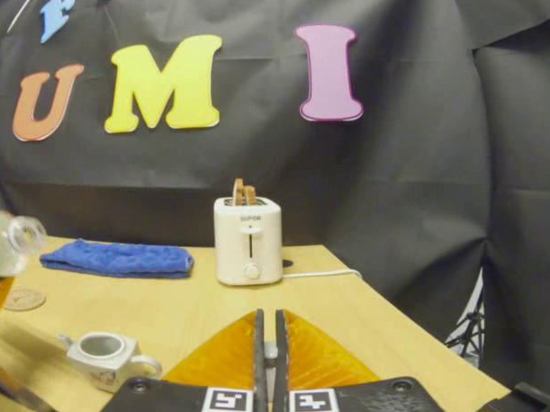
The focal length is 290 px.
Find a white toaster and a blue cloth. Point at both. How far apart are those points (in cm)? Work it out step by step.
White toaster: pixel (248, 225), depth: about 50.6 cm
Blue cloth: pixel (129, 261), depth: about 54.1 cm
Gap across the image: about 28.3 cm
Depth gap = 54.1 - 50.6 = 3.5 cm
Total distance = sqrt(gap across the image^2 + depth gap^2) = sqrt(28.3^2 + 3.5^2) = 28.5 cm
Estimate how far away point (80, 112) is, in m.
0.727
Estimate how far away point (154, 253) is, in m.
0.604
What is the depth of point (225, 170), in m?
0.736
